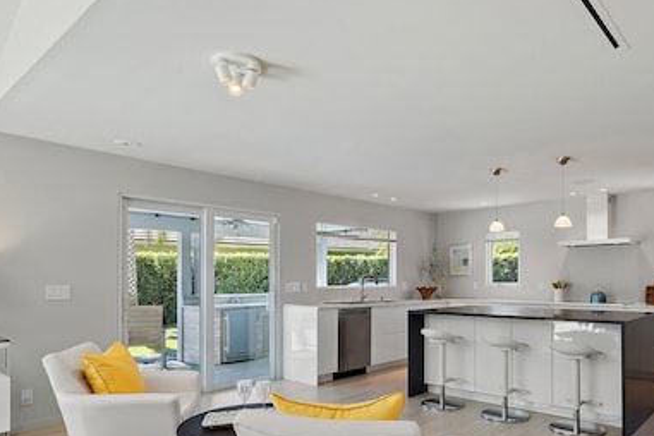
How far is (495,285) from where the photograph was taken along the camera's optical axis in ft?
26.8

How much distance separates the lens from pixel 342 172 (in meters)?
5.78

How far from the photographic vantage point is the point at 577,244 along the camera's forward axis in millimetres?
6882

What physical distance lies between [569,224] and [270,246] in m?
3.63

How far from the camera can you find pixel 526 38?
101 inches

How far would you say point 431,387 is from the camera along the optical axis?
5.31 metres

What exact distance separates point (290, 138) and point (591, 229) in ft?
15.7

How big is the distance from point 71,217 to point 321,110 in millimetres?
2731

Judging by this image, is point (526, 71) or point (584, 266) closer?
point (526, 71)

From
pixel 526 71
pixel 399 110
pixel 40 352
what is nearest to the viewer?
pixel 526 71

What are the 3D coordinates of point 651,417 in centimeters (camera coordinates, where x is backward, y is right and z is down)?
(-423, 305, 187)

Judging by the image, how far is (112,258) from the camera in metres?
5.16

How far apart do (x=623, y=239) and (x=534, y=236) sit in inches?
57.2

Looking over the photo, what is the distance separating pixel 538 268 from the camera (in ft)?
25.0

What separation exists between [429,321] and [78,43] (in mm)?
3973

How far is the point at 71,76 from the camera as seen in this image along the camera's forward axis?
3.29 meters

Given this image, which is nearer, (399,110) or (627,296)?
(399,110)

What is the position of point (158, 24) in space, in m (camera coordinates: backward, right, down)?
(-2.61, -0.78, -0.90)

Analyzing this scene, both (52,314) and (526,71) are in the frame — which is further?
(52,314)

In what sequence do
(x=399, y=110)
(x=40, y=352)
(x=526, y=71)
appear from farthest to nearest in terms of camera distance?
(x=40, y=352) → (x=399, y=110) → (x=526, y=71)

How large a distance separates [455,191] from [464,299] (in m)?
2.54

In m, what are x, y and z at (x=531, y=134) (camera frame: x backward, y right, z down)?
(-4.17, 1.73, -0.69)

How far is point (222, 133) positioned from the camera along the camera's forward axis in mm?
4419
